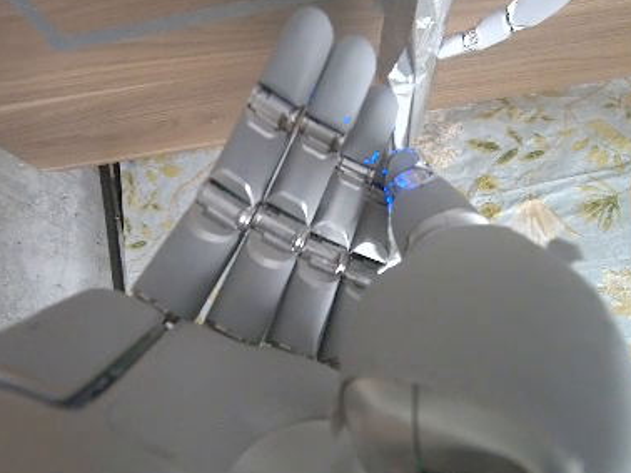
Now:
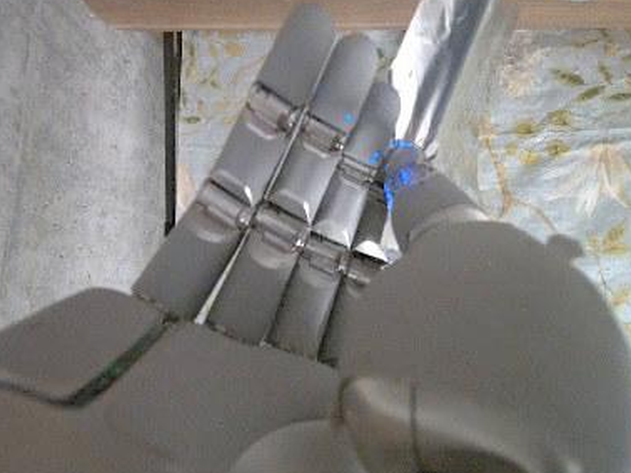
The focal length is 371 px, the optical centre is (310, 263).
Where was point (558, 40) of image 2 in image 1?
[467, 115]
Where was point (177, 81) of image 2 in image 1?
[119, 207]
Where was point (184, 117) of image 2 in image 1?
[130, 244]
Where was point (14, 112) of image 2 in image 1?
out of view
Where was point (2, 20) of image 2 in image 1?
out of view
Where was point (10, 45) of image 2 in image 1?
out of view
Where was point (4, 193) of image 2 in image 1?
out of view
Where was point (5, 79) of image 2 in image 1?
out of view
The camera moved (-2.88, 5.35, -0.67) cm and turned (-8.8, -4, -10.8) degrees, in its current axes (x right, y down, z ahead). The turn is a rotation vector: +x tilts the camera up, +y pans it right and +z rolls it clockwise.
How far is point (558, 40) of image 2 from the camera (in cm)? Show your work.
In image 1: (467, 115)
Lens distortion: small, but non-square pixels can throw off triangulation
Estimated depth ≈ 57.2 cm
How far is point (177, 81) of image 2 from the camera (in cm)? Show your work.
In image 1: (119, 207)
Lens distortion: small, but non-square pixels can throw off triangulation
Estimated depth ≈ 69.8 cm
